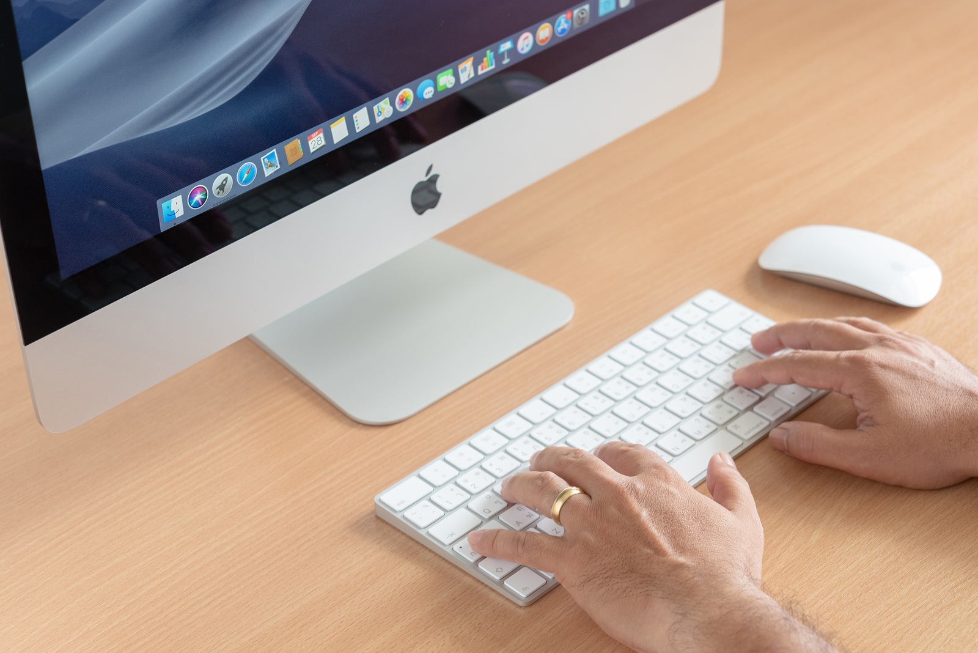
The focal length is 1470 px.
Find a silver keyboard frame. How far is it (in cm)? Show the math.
Position in the image: (550, 584)
Endpoints: (413, 537), (827, 392)
Size in pixels = sqrt((827 - 413)**2 + (537 - 392)**2) = 439 px
Real size ~ 21.5 cm
Distance from the camera = focal length * real size / size in pixels = 1470 * 21.5 / 439 = 72.0 cm
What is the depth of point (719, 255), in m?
0.910
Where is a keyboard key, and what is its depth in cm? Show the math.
Position in the image: (704, 455)
Endpoints: (679, 472), (733, 436)
Size in pixels = sqrt((733 - 679)**2 + (472 - 436)**2) = 65 px
Real size ~ 3.3 cm
Distance from the camera = focal length * real size / size in pixels = 1470 * 3.3 / 65 = 74.6 cm
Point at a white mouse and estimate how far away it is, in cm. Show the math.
Position in the image: (855, 264)
Endpoints: (769, 246), (939, 282)
Size in pixels = sqrt((939 - 769)**2 + (282 - 246)**2) = 174 px
Real size ~ 10.3 cm
Distance from the camera = focal length * real size / size in pixels = 1470 * 10.3 / 174 = 87.0 cm
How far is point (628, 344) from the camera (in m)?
0.822
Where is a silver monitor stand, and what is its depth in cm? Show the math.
Position in the image: (413, 331)
Endpoints: (275, 357), (565, 296)
Size in pixels = sqrt((565 - 275)**2 + (357 - 296)**2) = 296 px
Real size ~ 17.2 cm
Distance from the camera = focal length * real size / size in pixels = 1470 * 17.2 / 296 = 85.4 cm
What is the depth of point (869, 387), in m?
0.757
